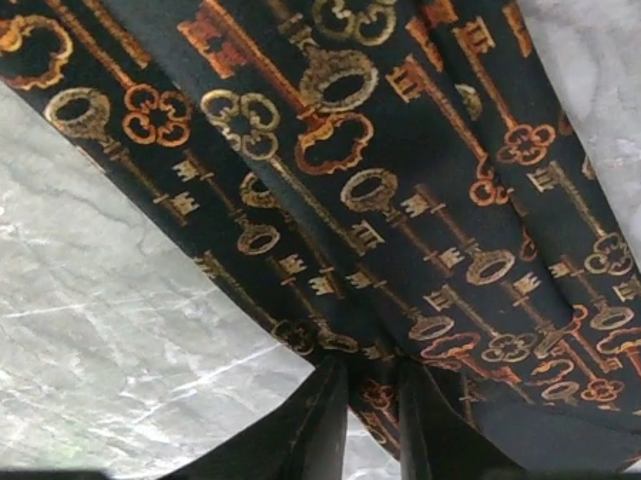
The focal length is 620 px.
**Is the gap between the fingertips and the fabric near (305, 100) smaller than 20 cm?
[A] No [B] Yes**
[B]

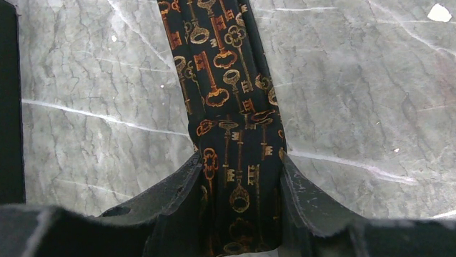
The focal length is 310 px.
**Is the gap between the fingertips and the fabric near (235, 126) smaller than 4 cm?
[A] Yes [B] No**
[A]

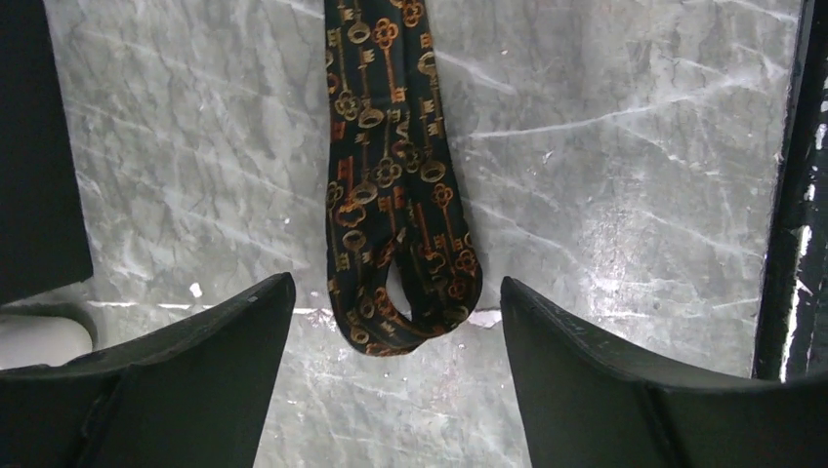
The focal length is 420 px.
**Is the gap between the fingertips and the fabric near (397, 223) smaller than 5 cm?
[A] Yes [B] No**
[A]

